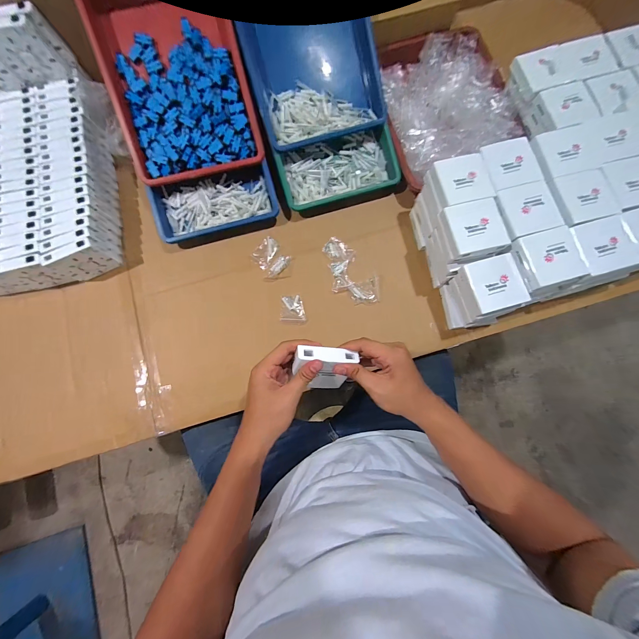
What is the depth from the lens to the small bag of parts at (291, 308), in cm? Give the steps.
Edge pixels: (295, 295), (295, 322)
Physical size across the view ~ 5.3 cm
Size in pixels = 322 - 295 = 27 px
Focal length ~ 270 px
Distance = focal length * physical size / size in pixels = 270 * 5.3 / 27 = 53.0 cm
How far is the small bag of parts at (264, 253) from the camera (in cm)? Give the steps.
Edge pixels: (274, 239), (257, 263)
Physical size across the view ~ 6.1 cm
Size in pixels = sqrt((274 - 257)**2 + (263 - 239)**2) = 29 px
Distance = focal length * physical size / size in pixels = 270 * 6.1 / 29 = 56.8 cm
